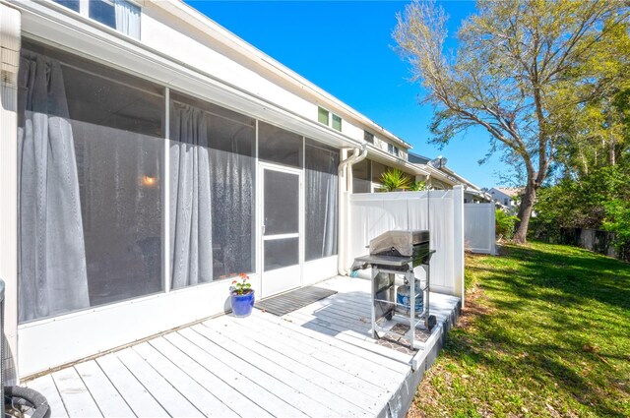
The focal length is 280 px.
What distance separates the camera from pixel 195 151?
341 centimetres

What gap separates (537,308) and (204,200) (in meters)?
5.57

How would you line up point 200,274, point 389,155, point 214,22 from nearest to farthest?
point 200,274
point 214,22
point 389,155

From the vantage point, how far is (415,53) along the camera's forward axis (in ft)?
36.2

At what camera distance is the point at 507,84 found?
36.9 ft

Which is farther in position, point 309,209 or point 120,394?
point 309,209

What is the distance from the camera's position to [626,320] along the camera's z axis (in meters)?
4.22

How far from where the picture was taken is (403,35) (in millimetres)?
11016

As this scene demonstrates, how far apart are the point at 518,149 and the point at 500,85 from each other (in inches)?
110

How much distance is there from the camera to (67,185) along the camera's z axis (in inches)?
97.4

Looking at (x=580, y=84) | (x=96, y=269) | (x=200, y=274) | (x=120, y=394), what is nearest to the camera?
(x=120, y=394)

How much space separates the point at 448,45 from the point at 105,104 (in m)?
12.5

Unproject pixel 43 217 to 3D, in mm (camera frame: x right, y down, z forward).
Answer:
(-2323, 76, 2367)

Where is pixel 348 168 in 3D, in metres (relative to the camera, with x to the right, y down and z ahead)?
(0.78, -0.92, 6.31)

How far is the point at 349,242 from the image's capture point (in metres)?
5.95

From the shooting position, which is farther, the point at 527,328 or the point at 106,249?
the point at 527,328

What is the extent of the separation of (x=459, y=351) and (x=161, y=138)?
4.20 meters

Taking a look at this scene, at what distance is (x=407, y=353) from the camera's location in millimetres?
2725

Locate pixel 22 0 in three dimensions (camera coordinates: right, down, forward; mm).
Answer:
(-2018, -1438, 1904)

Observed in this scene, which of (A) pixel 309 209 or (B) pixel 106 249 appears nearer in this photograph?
(B) pixel 106 249

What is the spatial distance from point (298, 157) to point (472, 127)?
11.8m

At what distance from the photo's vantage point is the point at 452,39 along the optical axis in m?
11.2

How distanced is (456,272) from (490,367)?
71.5 inches
